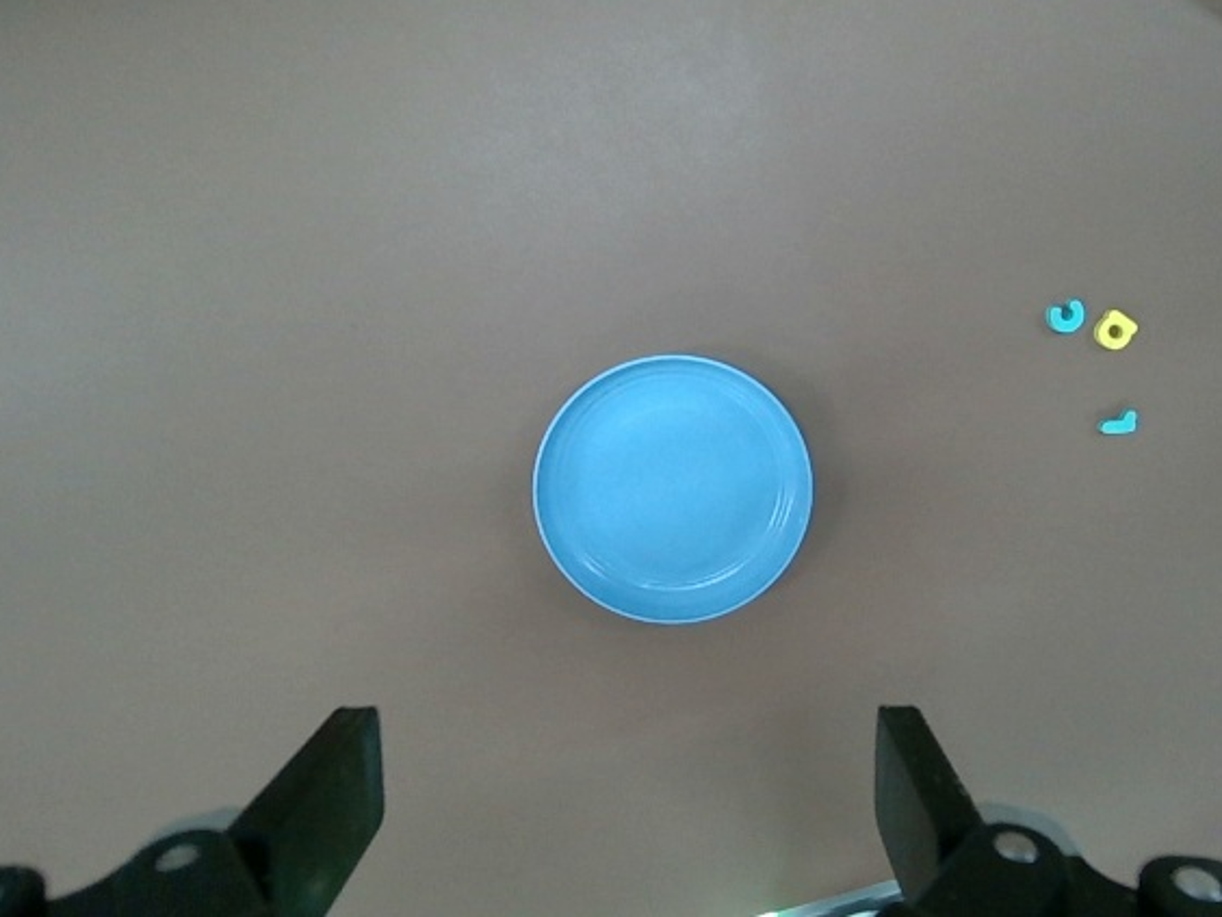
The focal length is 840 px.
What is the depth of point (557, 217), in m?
0.580
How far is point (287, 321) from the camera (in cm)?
58.9
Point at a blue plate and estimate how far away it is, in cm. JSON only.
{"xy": [670, 471], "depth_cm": 61.2}
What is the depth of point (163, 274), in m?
0.580
